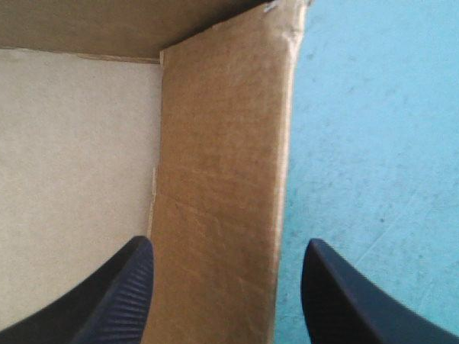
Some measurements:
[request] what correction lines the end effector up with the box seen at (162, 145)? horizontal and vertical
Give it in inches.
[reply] 1.3 left; 0.5 up
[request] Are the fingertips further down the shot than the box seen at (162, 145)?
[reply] yes
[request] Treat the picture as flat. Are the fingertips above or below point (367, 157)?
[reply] below
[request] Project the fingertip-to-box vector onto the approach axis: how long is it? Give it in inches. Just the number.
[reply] 3.4
